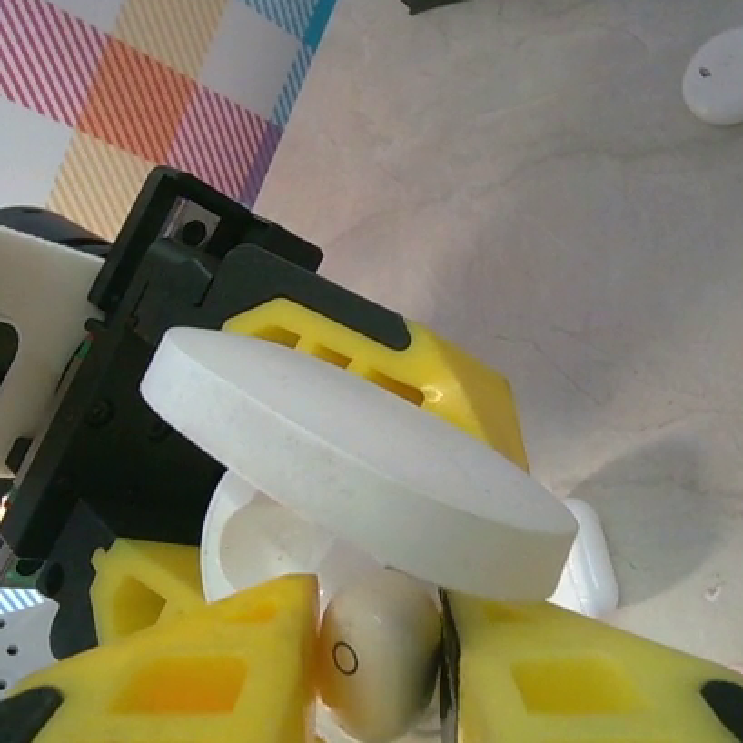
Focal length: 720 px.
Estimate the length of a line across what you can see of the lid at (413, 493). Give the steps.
Real size ≈ 5.3 cm
Edges: (156, 353), (560, 573)
Size in pixels = sqrt((560 - 156)^2 + (573 - 353)^2) = 460 px
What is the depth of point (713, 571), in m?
0.32
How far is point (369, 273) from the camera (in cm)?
54.1
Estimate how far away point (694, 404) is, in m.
0.34
